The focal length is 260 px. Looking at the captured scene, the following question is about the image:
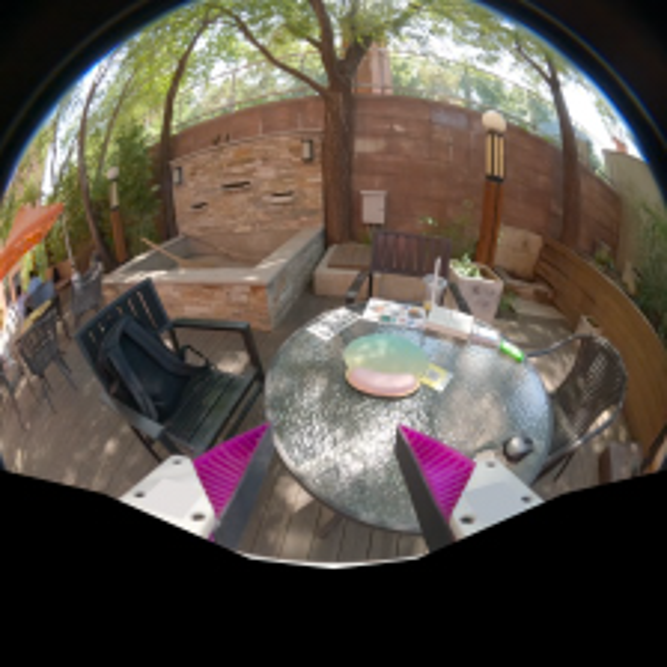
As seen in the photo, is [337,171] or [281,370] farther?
[337,171]

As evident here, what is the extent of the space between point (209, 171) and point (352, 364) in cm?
388.0

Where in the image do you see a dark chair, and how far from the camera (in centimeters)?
(150,373), 83.2 centimeters

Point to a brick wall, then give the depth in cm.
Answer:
(388,165), 289.8 cm

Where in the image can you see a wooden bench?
(611, 314)

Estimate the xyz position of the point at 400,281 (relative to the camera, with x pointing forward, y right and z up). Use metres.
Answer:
(2.491, 0.658, 0.507)

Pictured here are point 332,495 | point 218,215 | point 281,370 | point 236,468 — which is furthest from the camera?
point 218,215

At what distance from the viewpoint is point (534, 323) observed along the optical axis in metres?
2.22

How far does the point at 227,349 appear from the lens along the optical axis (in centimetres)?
190.4

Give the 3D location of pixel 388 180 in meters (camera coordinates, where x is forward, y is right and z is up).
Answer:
(3.020, 0.735, 2.049)

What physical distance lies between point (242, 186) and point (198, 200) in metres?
0.85

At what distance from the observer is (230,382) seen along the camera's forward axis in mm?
1040

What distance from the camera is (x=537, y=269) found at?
2.90 metres

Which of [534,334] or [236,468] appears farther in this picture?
[534,334]

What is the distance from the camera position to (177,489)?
7.0 cm

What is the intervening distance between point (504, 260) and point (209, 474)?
403.3 centimetres

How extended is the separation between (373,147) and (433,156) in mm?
810

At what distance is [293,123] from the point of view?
2623mm

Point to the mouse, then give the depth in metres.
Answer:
(516, 448), 0.400 metres

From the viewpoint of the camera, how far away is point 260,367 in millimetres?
1112

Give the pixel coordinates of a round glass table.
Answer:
[358, 448]

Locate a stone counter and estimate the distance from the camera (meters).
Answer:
(224, 275), 1.972 meters

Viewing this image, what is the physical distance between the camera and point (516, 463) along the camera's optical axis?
396 millimetres
